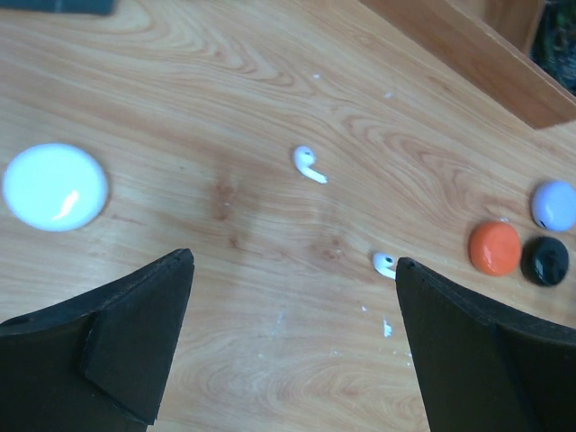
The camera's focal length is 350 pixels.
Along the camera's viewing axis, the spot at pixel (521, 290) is 33.8 cm out.
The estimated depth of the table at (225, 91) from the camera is 24.3 cm.
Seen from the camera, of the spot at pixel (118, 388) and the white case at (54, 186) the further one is the white case at (54, 186).
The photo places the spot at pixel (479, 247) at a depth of 30.2 cm.
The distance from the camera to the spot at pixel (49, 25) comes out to 20.7 cm.
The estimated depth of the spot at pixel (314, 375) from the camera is 26.2 cm.
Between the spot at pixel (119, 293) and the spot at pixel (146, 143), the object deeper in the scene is the spot at pixel (146, 143).
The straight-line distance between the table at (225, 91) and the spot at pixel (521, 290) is 32.6 cm.
